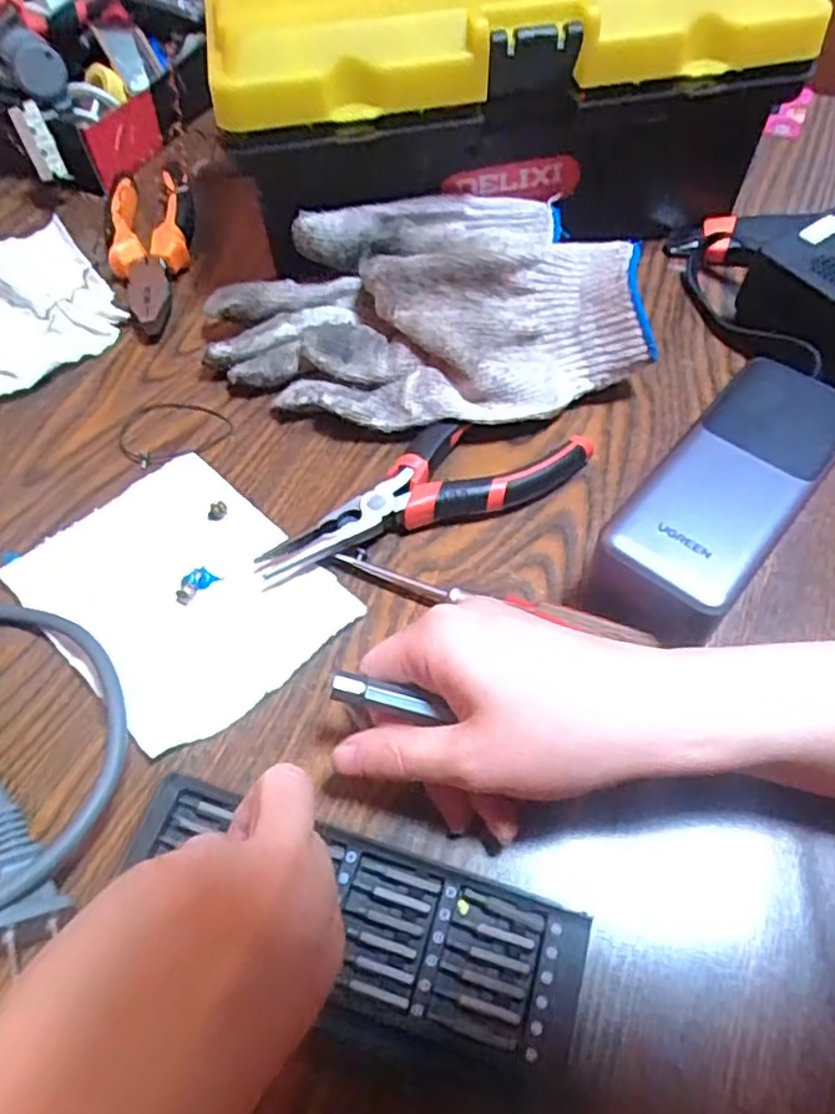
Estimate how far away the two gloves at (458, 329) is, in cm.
37.2
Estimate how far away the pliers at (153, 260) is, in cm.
42.5
